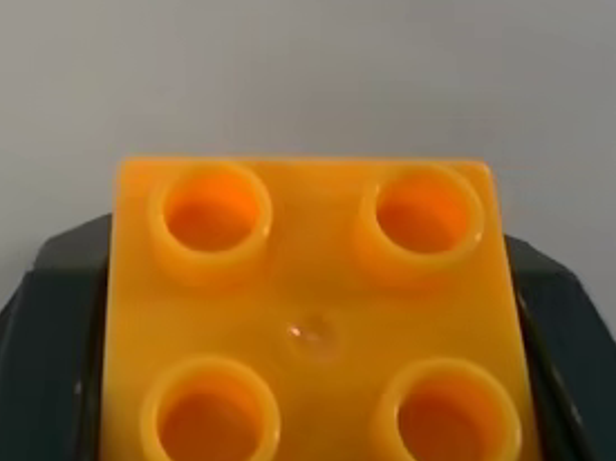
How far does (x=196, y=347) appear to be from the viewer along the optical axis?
0.070 meters

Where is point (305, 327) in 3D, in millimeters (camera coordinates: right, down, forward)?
(0, 8, 72)

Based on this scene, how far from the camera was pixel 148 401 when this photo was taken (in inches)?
2.53

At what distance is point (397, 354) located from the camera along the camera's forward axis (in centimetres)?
7.1

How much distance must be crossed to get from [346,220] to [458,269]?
0.033 ft

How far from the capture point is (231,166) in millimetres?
74

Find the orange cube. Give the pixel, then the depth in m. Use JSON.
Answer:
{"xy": [321, 356], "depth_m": 0.071}

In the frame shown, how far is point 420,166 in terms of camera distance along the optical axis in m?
0.076

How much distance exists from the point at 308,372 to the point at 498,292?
1.7cm

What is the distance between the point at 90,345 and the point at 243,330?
0.012 m

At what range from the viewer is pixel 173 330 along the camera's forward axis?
71mm

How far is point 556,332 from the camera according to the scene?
0.249 feet

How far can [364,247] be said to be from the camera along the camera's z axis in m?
0.073

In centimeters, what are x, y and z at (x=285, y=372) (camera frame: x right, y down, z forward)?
(-0.2, 1.1, 7.0)
